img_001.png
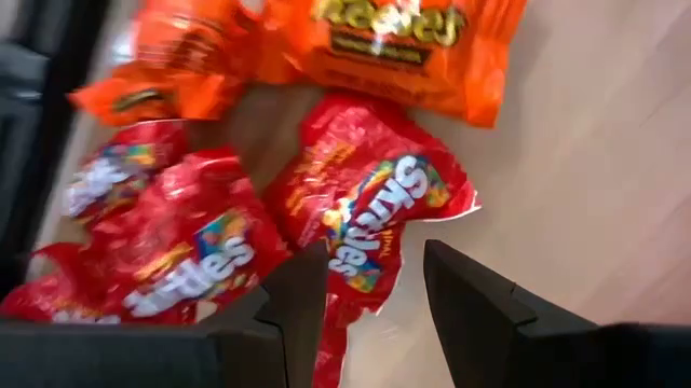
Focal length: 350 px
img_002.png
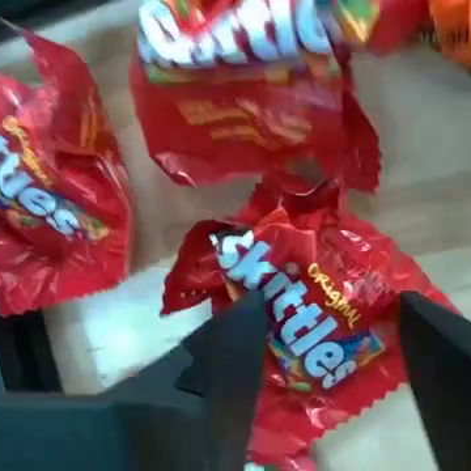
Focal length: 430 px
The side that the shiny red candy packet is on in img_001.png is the left.
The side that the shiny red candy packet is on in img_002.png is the left.
